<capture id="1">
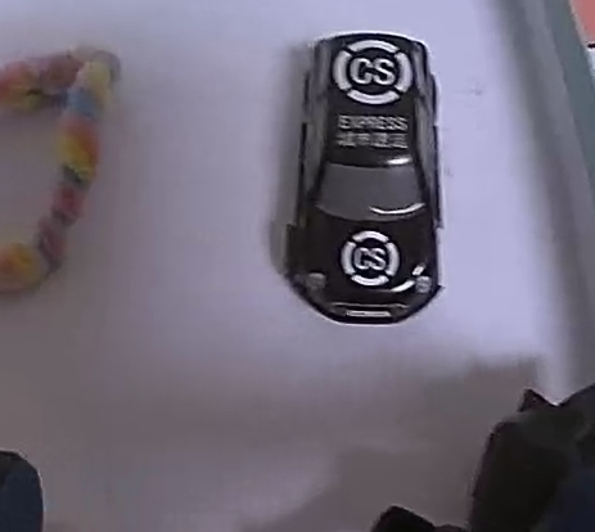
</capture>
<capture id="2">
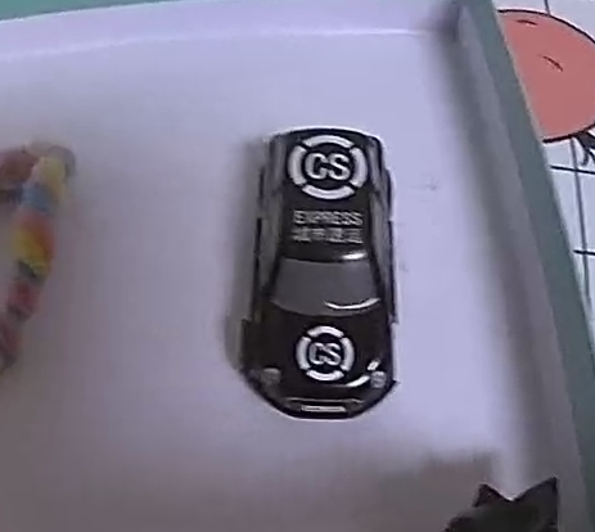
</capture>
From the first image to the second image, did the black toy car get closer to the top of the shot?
No.
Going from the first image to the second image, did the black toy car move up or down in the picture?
Down.
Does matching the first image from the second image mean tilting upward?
No.
